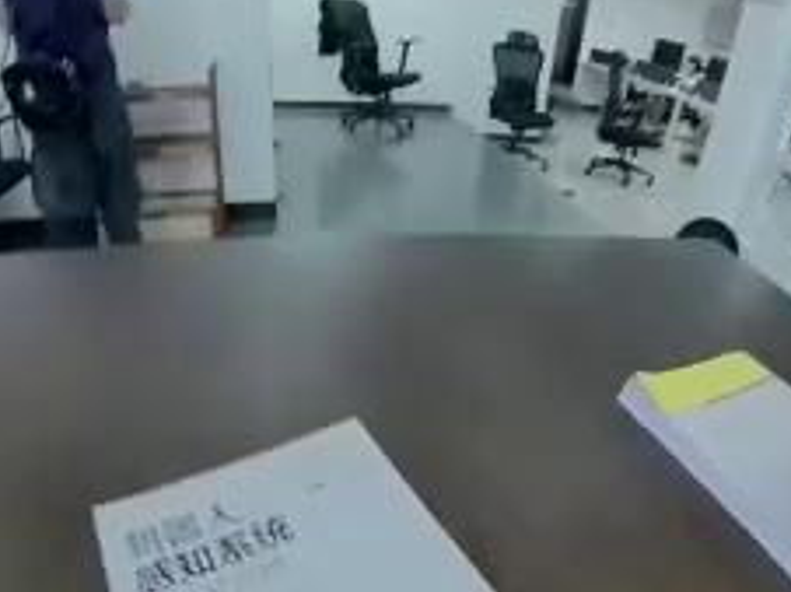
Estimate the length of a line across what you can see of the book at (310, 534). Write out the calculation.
Physical size ≈ 20.4 cm
Edges: (103, 556), (434, 521)
Size in the image = sqrt((434 - 103)^2 + (556 - 521)^2) = 333 px
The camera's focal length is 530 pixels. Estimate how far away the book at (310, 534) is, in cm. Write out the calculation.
Distance from the camera = focal length * physical size / size in the image = 530 * 20.4 / 333 = 32.5 cm
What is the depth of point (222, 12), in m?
1.947
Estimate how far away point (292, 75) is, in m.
4.116
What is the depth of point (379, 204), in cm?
289.9
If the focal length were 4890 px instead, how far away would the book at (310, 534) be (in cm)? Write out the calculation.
Distance from the camera = focal length * physical size / size in the image = 4890 * 20.4 / 333 = 299.6 cm
